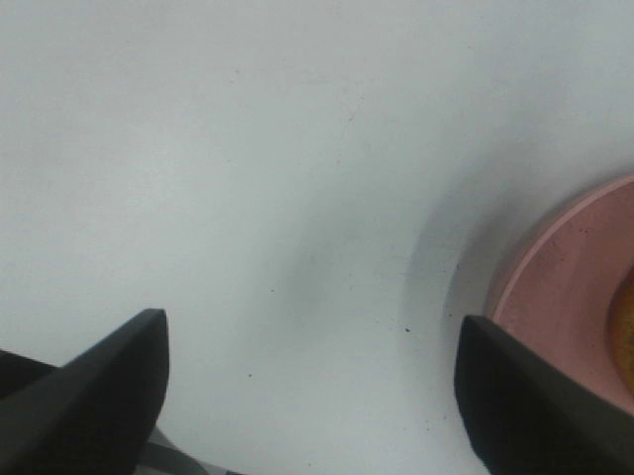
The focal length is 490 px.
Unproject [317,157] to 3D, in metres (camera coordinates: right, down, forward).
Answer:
(0.000, -0.030, 0.241)

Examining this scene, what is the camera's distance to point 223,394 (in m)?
0.25

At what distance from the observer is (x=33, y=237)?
9.27 inches

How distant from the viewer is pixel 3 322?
9.37 inches

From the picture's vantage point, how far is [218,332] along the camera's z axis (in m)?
0.24

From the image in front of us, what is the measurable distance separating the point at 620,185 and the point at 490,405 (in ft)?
0.55

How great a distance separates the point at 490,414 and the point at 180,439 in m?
0.19

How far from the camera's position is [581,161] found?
252 millimetres

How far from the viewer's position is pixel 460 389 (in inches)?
4.52

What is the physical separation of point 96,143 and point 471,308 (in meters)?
0.20

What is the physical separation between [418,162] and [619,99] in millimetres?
107

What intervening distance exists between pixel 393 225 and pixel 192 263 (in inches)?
3.97

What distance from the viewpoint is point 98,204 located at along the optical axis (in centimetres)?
23.6

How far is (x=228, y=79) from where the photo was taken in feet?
0.77

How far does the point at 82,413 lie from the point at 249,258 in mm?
164

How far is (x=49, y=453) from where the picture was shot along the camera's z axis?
0.229 ft

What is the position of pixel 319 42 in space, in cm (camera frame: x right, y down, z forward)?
(0.1, -8.4, 23.6)

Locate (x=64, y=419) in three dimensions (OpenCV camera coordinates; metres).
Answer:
(-0.037, 0.030, 0.074)
